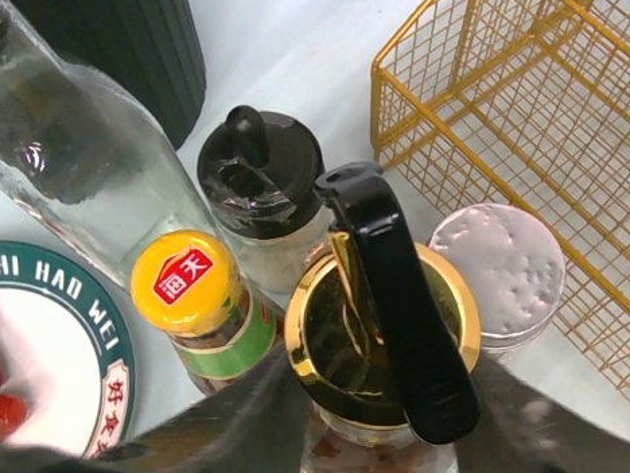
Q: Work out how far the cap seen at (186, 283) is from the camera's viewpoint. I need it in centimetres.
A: About 17.8 cm from the camera.
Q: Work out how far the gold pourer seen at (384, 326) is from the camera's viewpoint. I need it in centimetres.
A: About 9.5 cm from the camera.
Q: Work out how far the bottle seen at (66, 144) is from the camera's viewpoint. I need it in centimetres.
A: About 18.5 cm from the camera.
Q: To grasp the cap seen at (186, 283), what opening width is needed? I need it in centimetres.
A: Something like 3.2 cm.
